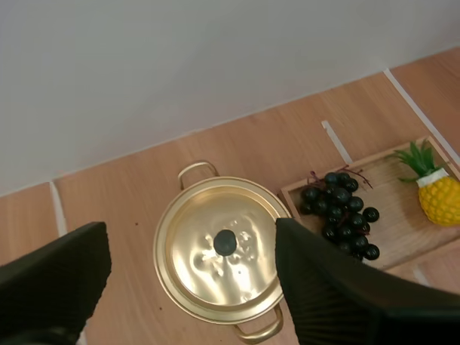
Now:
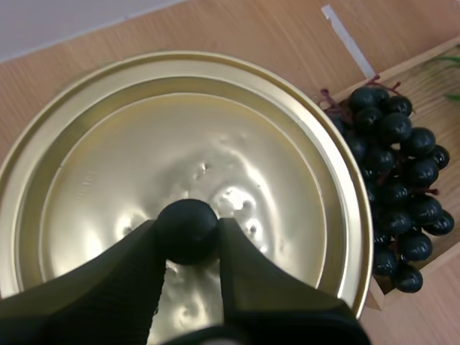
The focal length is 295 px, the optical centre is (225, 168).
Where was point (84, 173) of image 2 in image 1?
[189, 203]
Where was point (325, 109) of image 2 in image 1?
[311, 183]
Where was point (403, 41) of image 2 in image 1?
[374, 143]
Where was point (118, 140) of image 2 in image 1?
[203, 191]
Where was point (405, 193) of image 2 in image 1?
[349, 232]
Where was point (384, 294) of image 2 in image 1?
hidden
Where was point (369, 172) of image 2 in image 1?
[331, 219]
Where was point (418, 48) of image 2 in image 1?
[385, 147]
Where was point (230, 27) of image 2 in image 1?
[264, 133]
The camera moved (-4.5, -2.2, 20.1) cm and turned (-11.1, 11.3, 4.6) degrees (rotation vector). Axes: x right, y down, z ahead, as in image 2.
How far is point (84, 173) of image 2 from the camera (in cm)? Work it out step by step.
In image 1: (189, 203)
Lens distortion: small
With the camera's turn undone = (189, 203) rotated by (11.1, -11.3, -4.6) degrees = (129, 151)
Shift in x = 129 − 84 = 45 px
Pixels from centre = 129 − 225 = -96 px
Depth = (focal length × move right − pixels from centre × move ahead) / shift = (295 × (-4.5) − (-96) × 20.1) / 45 = (-1327.5 − (-1929.6)) / 45 = 602.1 / 45 = 13.4 cm
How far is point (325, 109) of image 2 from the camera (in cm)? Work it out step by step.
In image 1: (311, 183)
Lens distortion: small
With the camera's turn undone = (311, 183) rotated by (11.1, -11.3, -4.6) degrees = (250, 121)
Shift in x = 250 − 325 = -75 px
Pixels from centre = 250 − 225 = 25 px
Depth = (focal length × move right − pixels from centre × move ahead) / shift = (295 × (-4.5) − 25 × 20.1) / (-75) = (-1327.5 − 502.5) / (-75) = -1830 / (-75) = 24.4 cm
